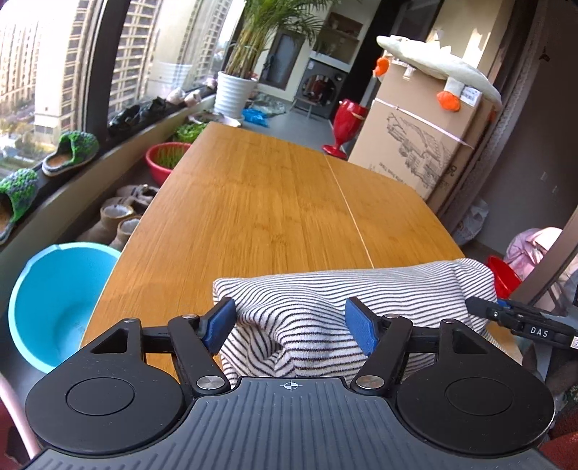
whats closer to the camera the surface at [333, 101] or the surface at [216, 140]
Answer:
The surface at [216, 140].
Find the real distance, not the image one, between the surface at [289, 261] and the surface at [160, 310].
Answer:
They're about 0.140 meters apart.
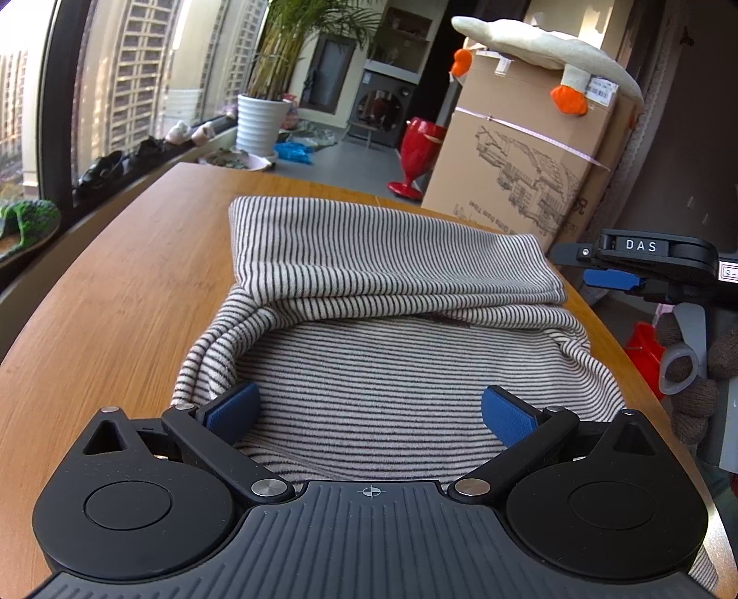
whats closer to the camera the surface at [618, 496] or the surface at [607, 59]
Answer:
The surface at [618, 496].
Find the real distance, not the image one, between the surface at [551, 390] and the surface at [511, 363].
Answer:
They're about 0.036 meters apart.
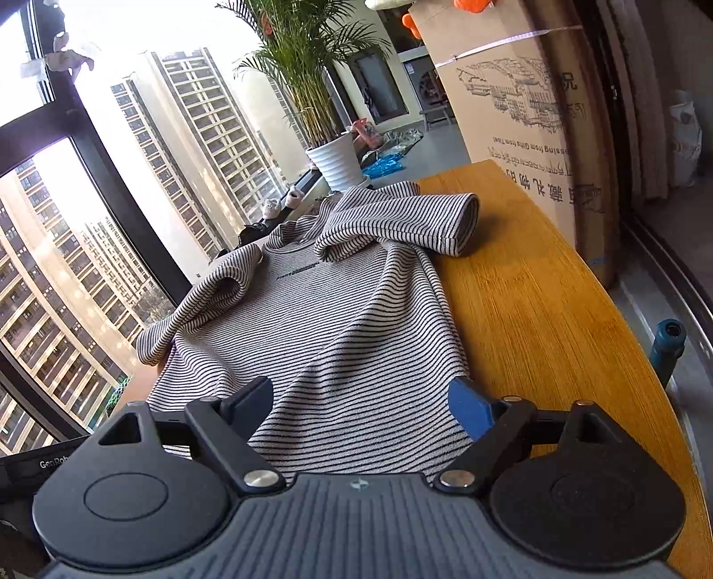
whats closer to the camera the surface at [295, 556] or the surface at [517, 265]
Answer:
The surface at [295, 556].
Find the real distance, not the image one, between the surface at [446, 434] and the surface at [480, 349].
Answer:
They're about 0.070 meters apart.
